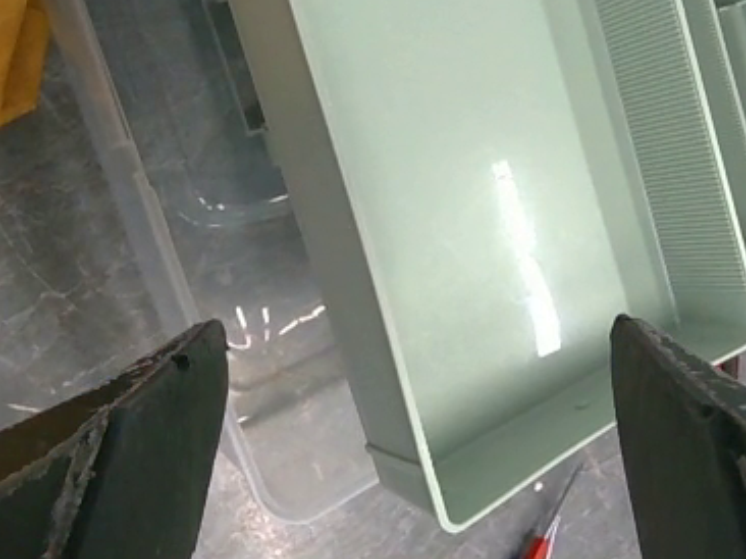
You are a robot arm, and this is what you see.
In gripper-forward terms, how far away is the tray at pixel (x=457, y=147) from the tips, in centimeters?
Approximately 13.8 cm.
Which way should the end effector shift to line up with the tray at pixel (x=457, y=147), left or right?
Right.
